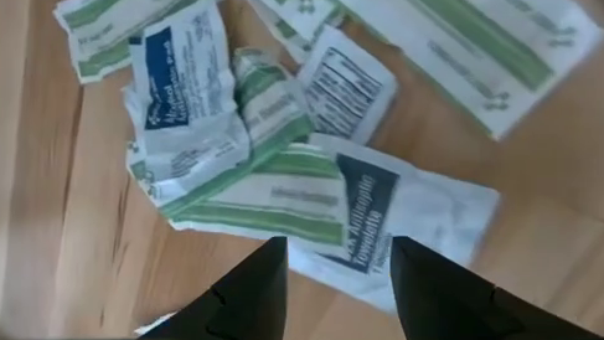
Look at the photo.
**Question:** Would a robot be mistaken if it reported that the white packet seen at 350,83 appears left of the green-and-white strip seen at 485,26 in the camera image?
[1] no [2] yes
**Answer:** 1

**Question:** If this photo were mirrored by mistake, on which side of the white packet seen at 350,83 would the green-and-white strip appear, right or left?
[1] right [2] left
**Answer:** 2

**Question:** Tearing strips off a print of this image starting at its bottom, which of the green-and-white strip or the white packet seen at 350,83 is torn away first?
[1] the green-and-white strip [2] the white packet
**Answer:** 2

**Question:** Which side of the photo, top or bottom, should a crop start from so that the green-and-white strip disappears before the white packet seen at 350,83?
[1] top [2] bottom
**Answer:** 1

